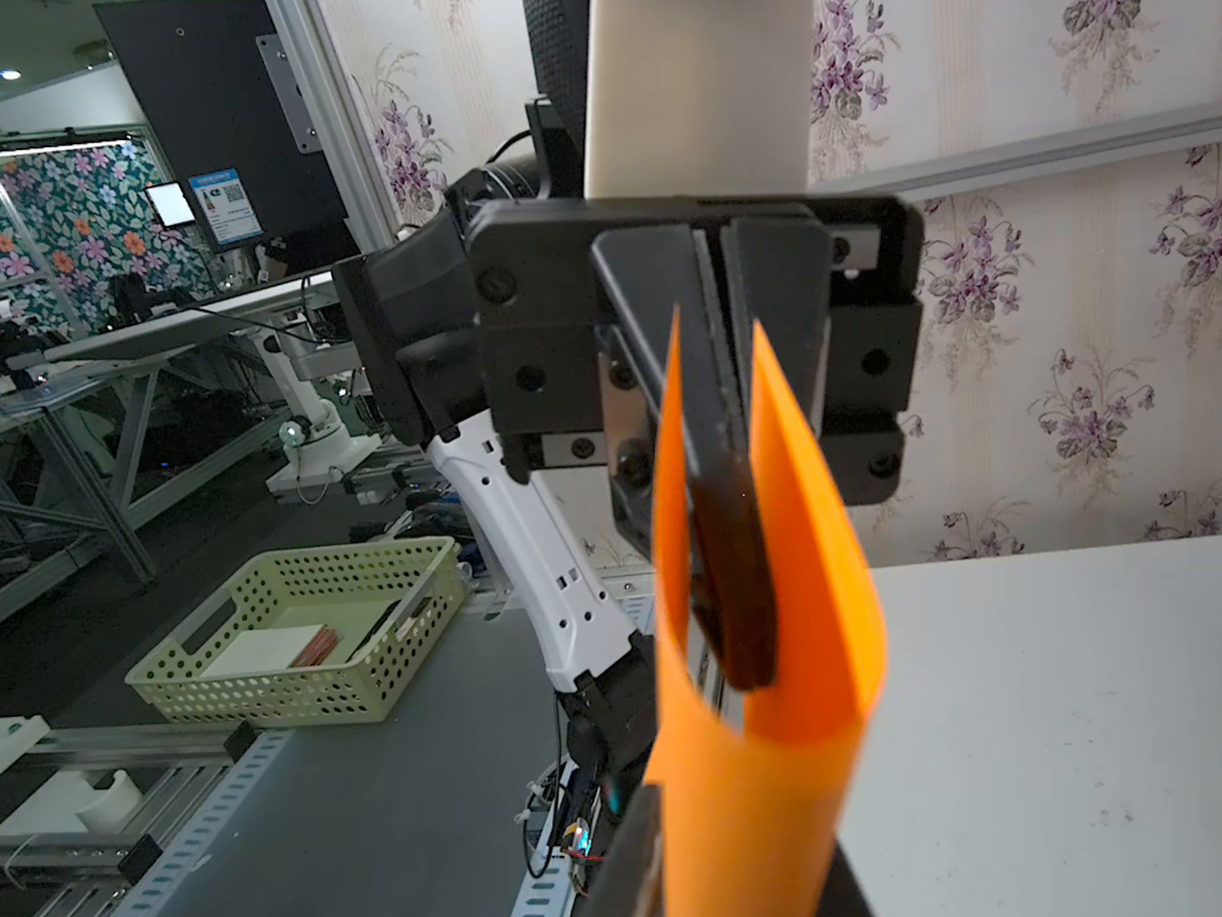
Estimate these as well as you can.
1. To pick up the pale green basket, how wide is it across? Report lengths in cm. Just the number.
31.9
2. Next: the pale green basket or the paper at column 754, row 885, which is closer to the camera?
paper
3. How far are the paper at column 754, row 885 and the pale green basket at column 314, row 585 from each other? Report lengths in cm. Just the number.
99.7
